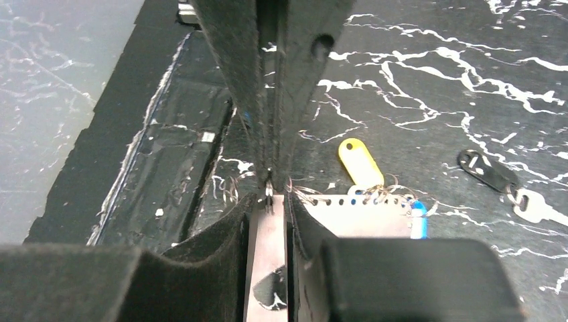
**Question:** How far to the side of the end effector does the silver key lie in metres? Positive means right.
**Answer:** +0.206

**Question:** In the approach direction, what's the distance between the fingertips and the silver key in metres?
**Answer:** 0.030

